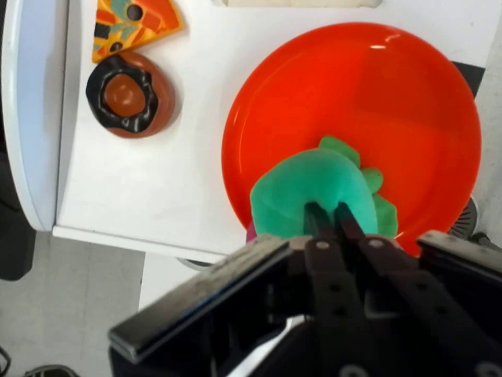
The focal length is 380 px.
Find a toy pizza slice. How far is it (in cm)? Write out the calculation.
Location: (135, 23)
Edges: (94, 31), (177, 31)
Apparent span = 177 - 94 = 83 px
True span ≈ 5.5 cm
Depth = focal length * true span / apparent span = 380 * 5.5 / 83 = 25.2 cm
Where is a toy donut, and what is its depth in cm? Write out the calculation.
Location: (130, 97)
Edges: (101, 125), (158, 68)
Apparent span = sqrt((158 - 101)^2 + (125 - 68)^2) = 81 px
True span ≈ 5.6 cm
Depth = focal length * true span / apparent span = 380 * 5.6 / 81 = 26.3 cm
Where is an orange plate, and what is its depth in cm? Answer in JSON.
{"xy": [373, 84], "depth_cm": 27.5}
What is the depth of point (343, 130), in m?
0.284
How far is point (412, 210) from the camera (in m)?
0.294
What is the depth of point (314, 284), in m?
0.099
